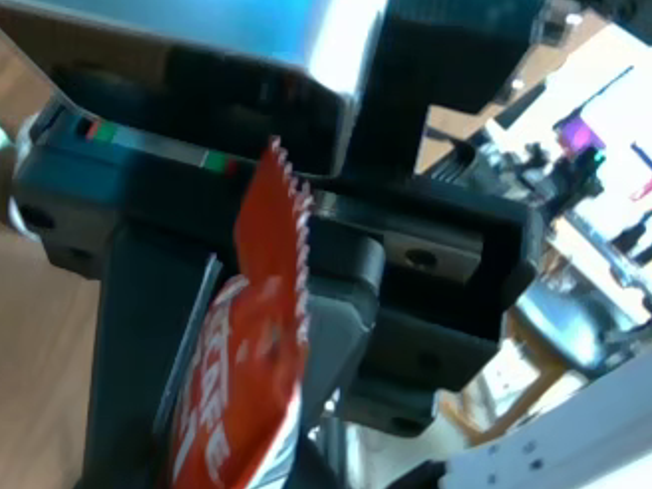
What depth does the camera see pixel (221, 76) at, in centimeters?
7.0 cm

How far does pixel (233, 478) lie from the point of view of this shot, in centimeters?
7.0 cm

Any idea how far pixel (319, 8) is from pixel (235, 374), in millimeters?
42 mm

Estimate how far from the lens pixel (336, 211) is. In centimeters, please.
13.1 cm

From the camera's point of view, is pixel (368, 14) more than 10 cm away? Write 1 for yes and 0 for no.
0

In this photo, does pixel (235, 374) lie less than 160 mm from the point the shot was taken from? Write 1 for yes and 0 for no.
1

